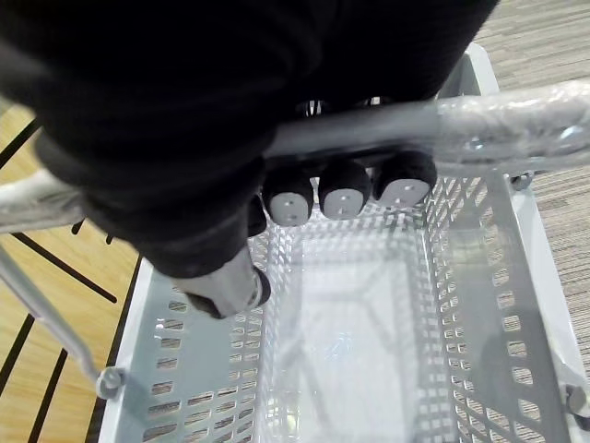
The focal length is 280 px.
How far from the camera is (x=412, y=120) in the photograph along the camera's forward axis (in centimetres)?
7.5

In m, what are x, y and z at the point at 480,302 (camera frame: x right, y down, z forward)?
(0.142, 0.051, 0.204)

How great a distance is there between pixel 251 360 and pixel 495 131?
0.31m

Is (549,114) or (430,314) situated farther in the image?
(430,314)

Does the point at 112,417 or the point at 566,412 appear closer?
the point at 566,412

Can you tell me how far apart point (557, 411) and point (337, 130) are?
0.523 ft

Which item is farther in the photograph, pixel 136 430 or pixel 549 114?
pixel 136 430

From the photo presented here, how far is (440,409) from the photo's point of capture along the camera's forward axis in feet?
0.98

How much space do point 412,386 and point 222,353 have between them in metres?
0.22

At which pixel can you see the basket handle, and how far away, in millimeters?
(517, 115), 71 millimeters

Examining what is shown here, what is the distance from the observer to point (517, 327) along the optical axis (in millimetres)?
154

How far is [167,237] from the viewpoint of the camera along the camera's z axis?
0.201 ft

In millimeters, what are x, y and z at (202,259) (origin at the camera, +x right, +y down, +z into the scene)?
(-21, 7, 69)

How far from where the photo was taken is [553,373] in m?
0.12

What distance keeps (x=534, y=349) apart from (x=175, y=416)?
23.1 cm

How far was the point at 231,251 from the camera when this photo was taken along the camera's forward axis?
0.07 m

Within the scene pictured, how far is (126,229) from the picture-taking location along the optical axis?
6.0 cm

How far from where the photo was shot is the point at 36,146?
5.3 cm
